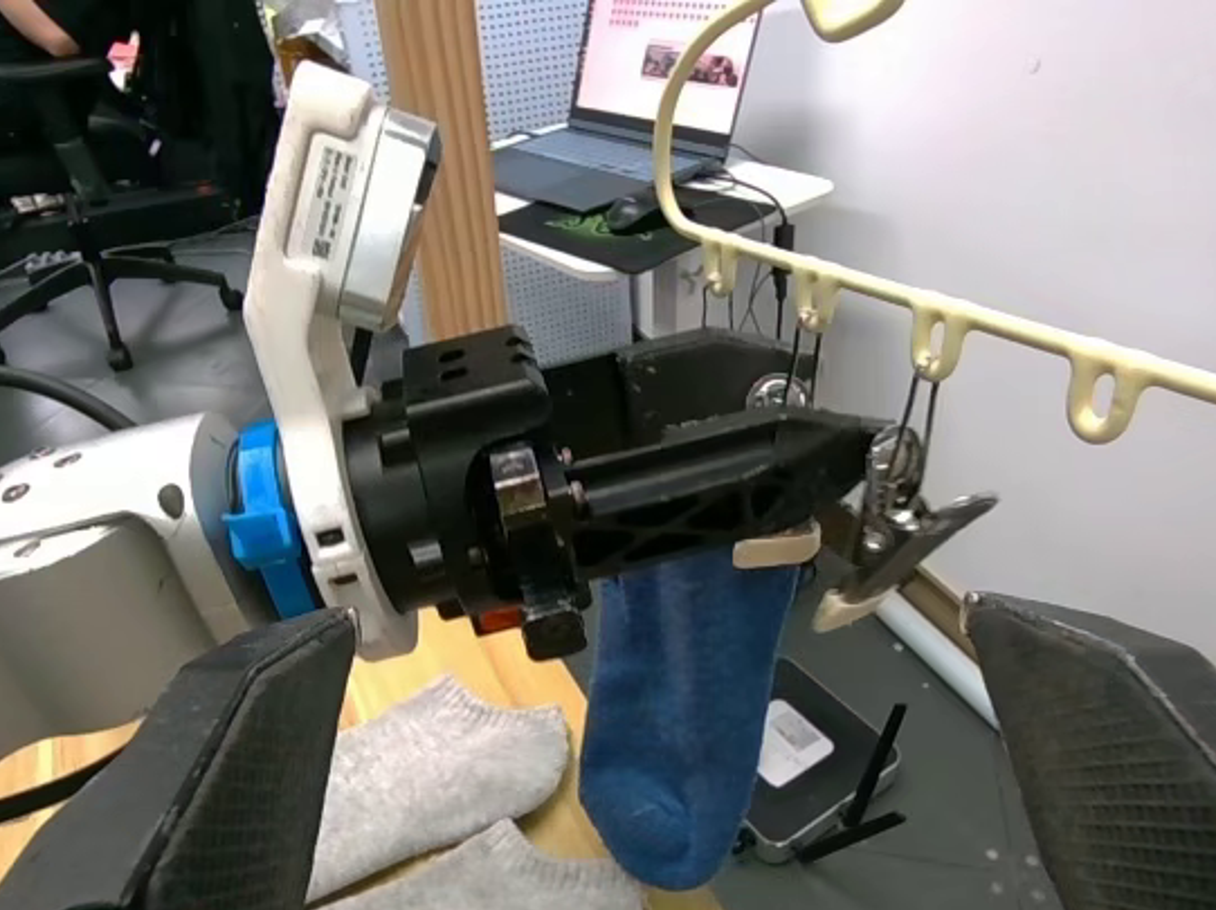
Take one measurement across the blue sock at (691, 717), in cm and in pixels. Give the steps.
True size ≈ 5.3 cm
Edges: (589, 696), (760, 732)
Size in pixels = √((760 - 589)² + (732 - 696)²) = 175 px
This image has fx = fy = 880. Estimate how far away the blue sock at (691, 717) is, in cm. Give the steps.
Depth = focal length · true size / size in pixels = 880 · 5.3 / 175 = 26.7 cm
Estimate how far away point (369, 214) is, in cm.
15.2
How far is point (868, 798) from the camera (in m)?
0.983
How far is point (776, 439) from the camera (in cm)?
16.4
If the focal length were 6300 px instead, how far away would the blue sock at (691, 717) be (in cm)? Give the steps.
Depth = focal length · true size / size in pixels = 6300 · 5.3 / 175 = 190.8 cm
